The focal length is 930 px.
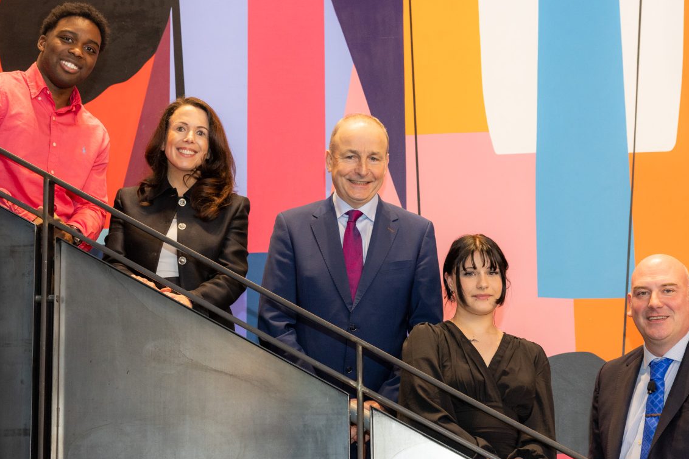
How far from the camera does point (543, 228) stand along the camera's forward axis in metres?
4.60

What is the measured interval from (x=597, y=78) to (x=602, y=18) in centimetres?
31

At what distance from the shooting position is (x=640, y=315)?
129 inches

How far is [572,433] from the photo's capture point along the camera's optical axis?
14.7 feet

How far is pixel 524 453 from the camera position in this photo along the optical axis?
119 inches

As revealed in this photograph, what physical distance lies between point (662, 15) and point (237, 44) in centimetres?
213

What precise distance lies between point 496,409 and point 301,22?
2.46 meters

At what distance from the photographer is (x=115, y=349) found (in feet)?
9.12

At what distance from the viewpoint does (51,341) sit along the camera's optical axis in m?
2.79

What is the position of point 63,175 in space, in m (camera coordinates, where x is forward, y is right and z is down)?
(3.80, -1.15, -0.22)

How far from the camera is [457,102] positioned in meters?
4.68

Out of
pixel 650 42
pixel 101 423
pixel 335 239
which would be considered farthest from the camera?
pixel 650 42

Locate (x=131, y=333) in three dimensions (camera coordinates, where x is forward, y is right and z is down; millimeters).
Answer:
(2790, -644, 316)

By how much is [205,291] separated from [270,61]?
71.5 inches

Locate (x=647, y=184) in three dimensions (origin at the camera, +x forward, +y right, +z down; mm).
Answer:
(4562, 1486, -222)

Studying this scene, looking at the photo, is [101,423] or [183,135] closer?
[101,423]

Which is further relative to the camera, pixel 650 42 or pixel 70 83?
pixel 650 42

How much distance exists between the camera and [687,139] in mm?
4549

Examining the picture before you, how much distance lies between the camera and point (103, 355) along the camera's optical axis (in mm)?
2776

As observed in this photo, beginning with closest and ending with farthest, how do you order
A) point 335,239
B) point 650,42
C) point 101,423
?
point 101,423 → point 335,239 → point 650,42

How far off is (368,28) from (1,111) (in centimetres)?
191

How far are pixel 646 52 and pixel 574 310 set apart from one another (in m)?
1.33

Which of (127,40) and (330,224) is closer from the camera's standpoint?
(330,224)
